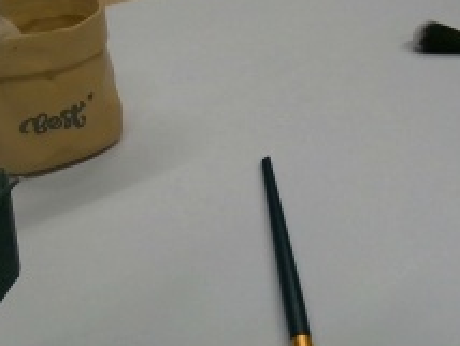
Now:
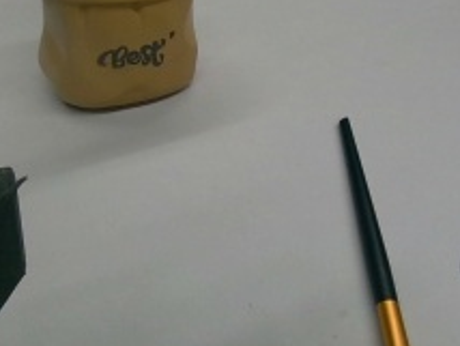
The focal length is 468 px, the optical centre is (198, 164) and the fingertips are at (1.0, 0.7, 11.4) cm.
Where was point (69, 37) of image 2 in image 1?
out of view
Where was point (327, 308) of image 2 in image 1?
out of view
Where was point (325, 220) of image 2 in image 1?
[245, 260]
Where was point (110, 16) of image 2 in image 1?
[25, 87]
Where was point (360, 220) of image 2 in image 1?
[278, 257]
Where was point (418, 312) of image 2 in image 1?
[332, 344]
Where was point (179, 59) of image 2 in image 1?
[101, 118]
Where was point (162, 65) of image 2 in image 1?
[85, 126]
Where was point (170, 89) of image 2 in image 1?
[99, 146]
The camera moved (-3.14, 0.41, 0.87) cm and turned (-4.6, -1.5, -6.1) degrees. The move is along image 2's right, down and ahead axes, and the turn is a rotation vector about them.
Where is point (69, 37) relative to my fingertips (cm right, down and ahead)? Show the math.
In image 1: out of view, so can't triangulate
Depth ≈ 21.7 cm
Right of the camera = (x − centre x) × depth / focal length = (69 − 198) × 21.7 / 468 = -6.0 cm
Down from the camera = (y − centre y) × depth / focal length = (37 − 164) × 21.7 / 468 = -5.9 cm
Offset = (right, down, depth) − fingertips = (-6.0, -5.9, 21.7) − (1.0, 0.7, 11.4) = (-7.0, -6.6, 10.3) cm
Between the fingers? no
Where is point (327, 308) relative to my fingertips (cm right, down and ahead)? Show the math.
In image 1: out of view, so can't triangulate
Depth ≈ 16.6 cm
Right of the camera = (x − centre x) × depth / focal length = (327 − 198) × 16.6 / 468 = 4.6 cm
Down from the camera = (y − centre y) × depth / focal length = (308 − 164) × 16.6 / 468 = 5.1 cm
Offset = (right, down, depth) − fingertips = (4.6, 5.1, 16.6) − (1.0, 0.7, 11.4) = (3.6, 4.4, 5.2) cm
Between the fingers? no
